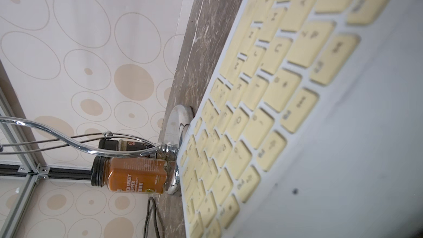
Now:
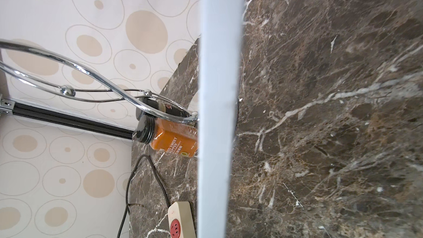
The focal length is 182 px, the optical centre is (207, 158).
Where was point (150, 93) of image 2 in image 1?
[110, 134]
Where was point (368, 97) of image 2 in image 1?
hidden
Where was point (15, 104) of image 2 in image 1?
[50, 169]
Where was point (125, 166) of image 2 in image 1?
[144, 211]
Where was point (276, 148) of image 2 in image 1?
hidden
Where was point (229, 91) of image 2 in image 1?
moved
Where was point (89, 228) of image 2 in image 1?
out of view
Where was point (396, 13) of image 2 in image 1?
out of view
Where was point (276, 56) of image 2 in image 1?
[214, 57]
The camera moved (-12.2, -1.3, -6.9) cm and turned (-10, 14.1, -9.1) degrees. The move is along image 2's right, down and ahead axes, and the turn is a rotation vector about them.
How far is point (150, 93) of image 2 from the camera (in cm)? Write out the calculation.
Match in image 1: (110, 134)
Lens distortion: small, but non-square pixels can throw off triangulation
Depth ~ 31.8 cm
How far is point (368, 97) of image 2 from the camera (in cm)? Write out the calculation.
Match in image 1: hidden, so can't triangulate
Depth ~ 17.3 cm
